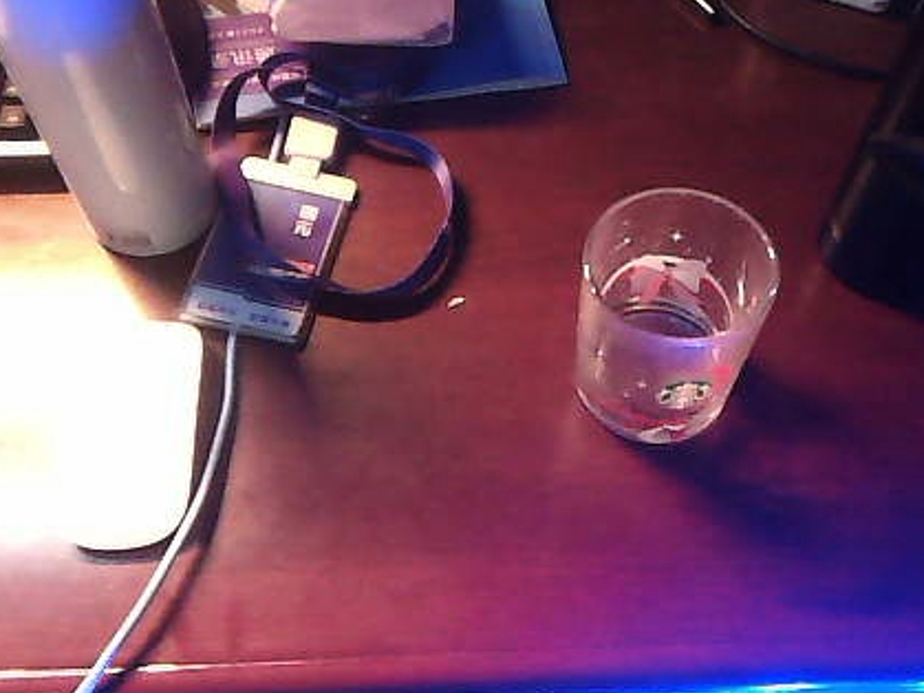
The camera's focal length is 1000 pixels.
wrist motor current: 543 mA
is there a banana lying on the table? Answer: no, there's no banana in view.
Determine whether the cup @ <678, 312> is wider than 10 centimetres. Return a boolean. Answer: false
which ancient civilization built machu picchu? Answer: the inca
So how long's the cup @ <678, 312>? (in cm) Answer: 11.3
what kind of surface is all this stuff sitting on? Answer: it's a shiny, dark reddish-brown desk or tabletop.
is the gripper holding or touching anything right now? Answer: no, there's no gripper in view and nothing is seen being held.
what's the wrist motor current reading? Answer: the wrist motor current is 543 mA.
